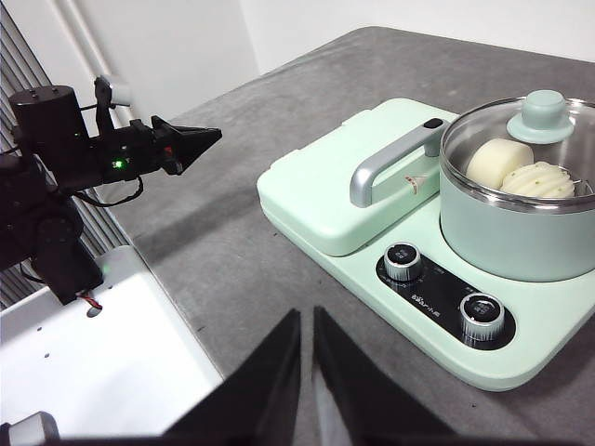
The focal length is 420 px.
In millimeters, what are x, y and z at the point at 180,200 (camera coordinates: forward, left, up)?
(662, 196, 34)

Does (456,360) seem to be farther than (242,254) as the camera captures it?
No

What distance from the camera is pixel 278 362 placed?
0.290 ft

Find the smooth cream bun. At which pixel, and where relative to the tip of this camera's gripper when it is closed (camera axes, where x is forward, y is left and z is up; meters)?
(497, 161), offset (0.256, -0.173, 0.084)

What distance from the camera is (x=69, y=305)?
0.538m

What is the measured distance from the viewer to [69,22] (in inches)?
49.14

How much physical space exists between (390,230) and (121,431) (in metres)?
0.326

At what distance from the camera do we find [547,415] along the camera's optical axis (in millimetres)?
330

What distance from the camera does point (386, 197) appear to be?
43.3 cm

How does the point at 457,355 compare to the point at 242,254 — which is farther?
the point at 242,254

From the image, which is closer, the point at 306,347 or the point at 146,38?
the point at 306,347

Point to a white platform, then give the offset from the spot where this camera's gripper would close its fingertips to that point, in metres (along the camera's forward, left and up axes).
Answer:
[103, 373], offset (0.326, 0.216, -0.132)

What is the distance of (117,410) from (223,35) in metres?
1.389

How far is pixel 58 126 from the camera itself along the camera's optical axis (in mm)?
416

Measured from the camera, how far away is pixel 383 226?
1.426ft

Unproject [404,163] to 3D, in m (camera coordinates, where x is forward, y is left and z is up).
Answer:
(0.446, -0.106, 0.062)

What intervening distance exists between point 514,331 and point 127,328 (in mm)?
404

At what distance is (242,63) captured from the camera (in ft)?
5.230

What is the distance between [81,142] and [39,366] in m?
0.258
